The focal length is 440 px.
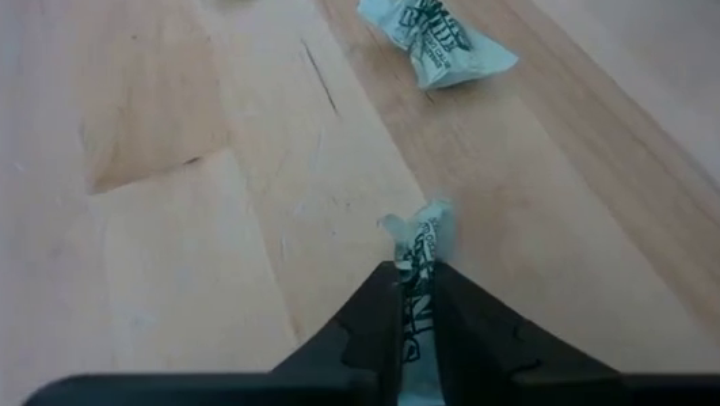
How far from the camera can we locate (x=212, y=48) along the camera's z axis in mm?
159

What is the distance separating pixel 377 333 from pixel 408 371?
33 millimetres

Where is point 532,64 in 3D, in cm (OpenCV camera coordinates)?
(5.8, -4.7, 14.7)

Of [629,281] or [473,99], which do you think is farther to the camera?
[473,99]

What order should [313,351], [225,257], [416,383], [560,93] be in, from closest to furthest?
1. [313,351]
2. [416,383]
3. [225,257]
4. [560,93]

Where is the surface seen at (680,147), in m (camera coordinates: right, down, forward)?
(0.096, -0.017, 0.127)

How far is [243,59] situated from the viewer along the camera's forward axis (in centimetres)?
15.6

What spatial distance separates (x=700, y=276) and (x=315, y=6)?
0.152 m

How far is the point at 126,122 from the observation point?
14.5 centimetres

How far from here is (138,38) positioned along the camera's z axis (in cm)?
16.4

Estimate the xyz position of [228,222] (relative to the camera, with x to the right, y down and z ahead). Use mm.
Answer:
(-37, 5, 125)

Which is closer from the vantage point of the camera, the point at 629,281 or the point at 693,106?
the point at 629,281

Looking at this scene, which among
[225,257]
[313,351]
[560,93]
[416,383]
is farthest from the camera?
[560,93]

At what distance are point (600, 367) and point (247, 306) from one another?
8.2 cm

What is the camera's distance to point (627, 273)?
0.110m

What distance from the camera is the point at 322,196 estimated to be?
12.7 cm

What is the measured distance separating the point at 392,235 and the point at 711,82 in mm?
118

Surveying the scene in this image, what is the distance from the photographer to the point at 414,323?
0.326 feet

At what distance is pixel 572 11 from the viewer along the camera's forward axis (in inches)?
6.22

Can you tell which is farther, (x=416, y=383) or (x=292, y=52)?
(x=292, y=52)

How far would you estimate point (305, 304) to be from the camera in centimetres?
11.2

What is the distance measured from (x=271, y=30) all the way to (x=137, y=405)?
0.491 feet

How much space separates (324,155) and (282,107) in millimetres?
24
